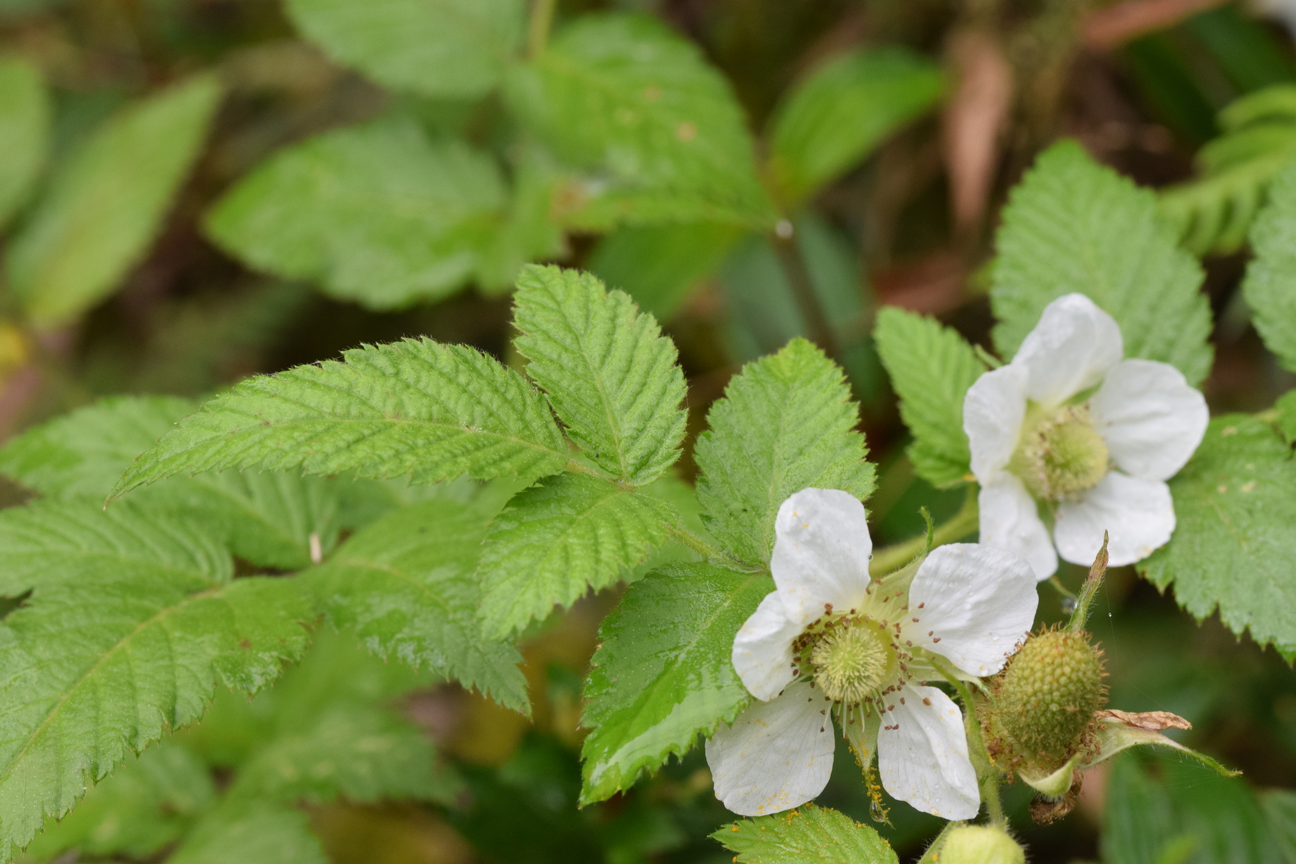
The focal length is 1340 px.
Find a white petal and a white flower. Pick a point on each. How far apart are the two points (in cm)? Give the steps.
White petal: at (927, 754), depth ≈ 13.5 cm
White flower: at (865, 662), depth ≈ 13.6 cm
Offset across the image ≈ 1.1 cm
Depth offset = 13.6 - 13.5 = 0.1 cm
Distance = √(offset across the image² + depth offset²) = √(1.1² + 0.1²) = 1.1 cm
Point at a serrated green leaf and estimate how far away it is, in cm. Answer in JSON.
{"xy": [369, 421], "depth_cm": 13.3}
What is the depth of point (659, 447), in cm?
14.0
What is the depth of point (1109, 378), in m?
0.161
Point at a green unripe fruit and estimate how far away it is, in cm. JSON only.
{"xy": [1047, 697], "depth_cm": 12.7}
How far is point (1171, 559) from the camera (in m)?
0.153
